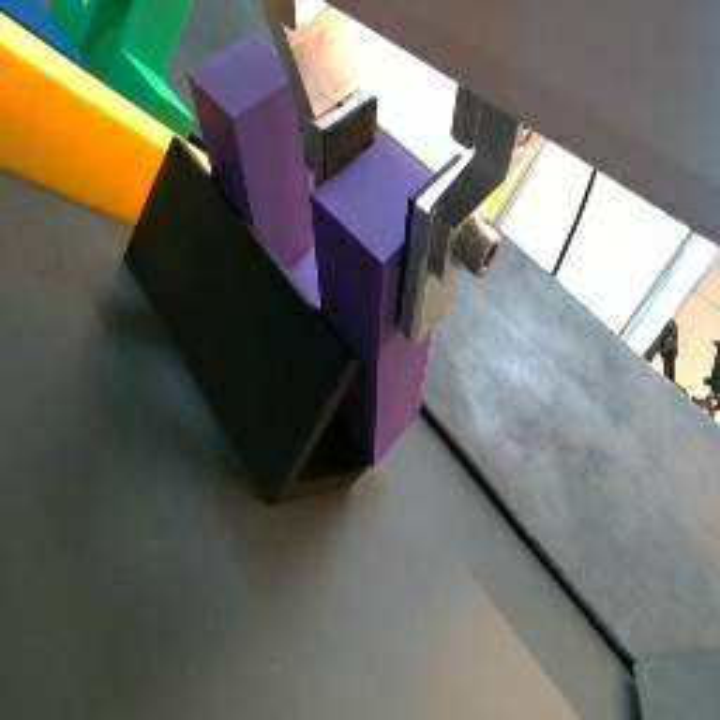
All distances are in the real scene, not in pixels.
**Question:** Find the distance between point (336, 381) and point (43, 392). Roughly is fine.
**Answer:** ~82mm

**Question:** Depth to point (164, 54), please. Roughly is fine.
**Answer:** ~310mm

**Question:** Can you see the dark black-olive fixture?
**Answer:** yes

